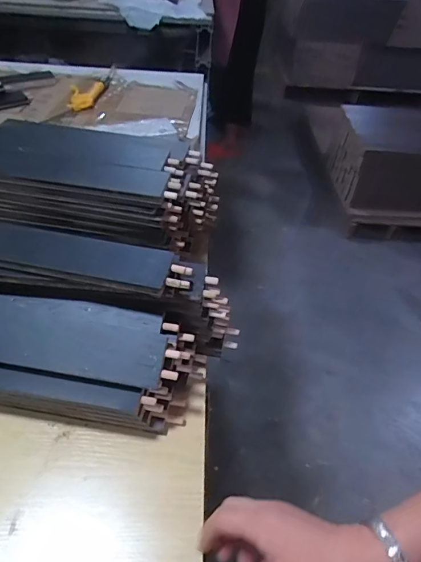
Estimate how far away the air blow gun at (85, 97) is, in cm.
101.2
